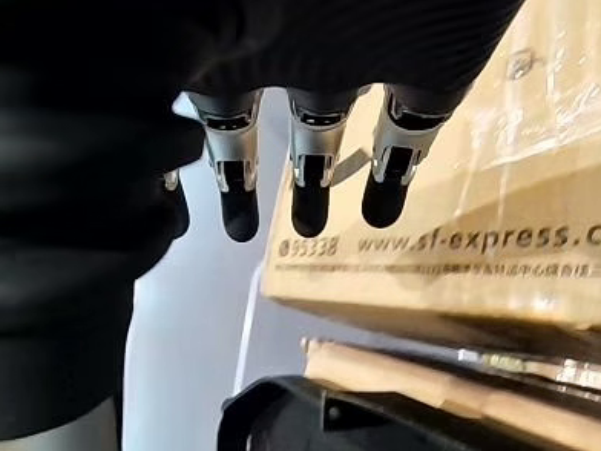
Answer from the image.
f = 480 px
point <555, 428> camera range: 16.0 cm
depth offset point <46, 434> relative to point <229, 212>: -10.5 cm
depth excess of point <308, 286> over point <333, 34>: 13.1 cm
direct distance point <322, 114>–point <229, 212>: 5.6 cm
